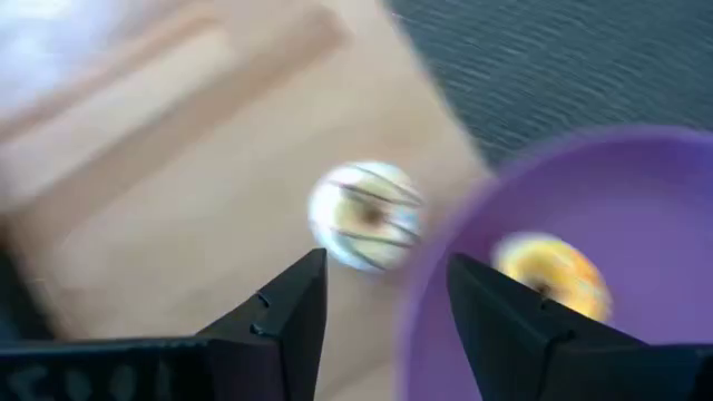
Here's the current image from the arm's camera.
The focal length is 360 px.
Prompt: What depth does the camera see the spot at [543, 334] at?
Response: Approximately 6.3 cm.

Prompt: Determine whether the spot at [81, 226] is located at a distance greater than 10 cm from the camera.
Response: Yes.

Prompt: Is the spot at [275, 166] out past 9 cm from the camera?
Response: Yes.

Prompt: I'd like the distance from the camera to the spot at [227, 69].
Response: Approximately 18.8 cm.

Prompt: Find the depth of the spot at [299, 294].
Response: Approximately 7.5 cm.

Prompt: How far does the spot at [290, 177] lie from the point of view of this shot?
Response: Approximately 18.3 cm.

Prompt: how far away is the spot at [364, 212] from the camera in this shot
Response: Approximately 17.3 cm.

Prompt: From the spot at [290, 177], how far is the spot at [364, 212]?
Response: Approximately 4.3 cm.

